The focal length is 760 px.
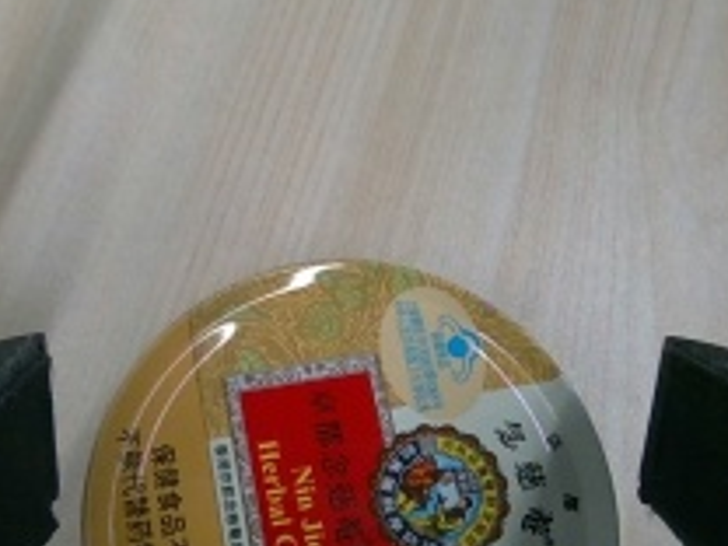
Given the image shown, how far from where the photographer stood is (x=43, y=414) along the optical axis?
0.08 m

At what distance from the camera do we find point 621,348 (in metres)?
0.14

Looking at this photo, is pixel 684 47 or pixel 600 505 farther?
pixel 684 47

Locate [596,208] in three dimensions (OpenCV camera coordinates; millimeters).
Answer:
(43, -12, 149)

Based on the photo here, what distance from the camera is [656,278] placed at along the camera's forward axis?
145 mm

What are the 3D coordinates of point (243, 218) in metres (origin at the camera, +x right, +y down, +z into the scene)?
(-0.022, -0.010, 0.137)

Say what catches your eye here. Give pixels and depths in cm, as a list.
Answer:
- desk (631, 103): 15.9 cm
- candy tin (348, 505): 9.7 cm

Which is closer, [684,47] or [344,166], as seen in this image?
[344,166]

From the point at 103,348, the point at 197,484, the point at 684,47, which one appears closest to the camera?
the point at 197,484

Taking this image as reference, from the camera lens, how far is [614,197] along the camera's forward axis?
0.15 metres

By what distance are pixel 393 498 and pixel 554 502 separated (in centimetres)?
2.2

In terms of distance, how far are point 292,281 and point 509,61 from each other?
0.08 meters

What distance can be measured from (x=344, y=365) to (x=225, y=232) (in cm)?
4.3

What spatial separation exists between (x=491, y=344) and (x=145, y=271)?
2.40 inches

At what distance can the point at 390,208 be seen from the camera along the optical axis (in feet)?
0.47

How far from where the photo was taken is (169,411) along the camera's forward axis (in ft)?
0.32

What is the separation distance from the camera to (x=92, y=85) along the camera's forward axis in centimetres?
14.2

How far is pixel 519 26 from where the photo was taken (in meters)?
0.16
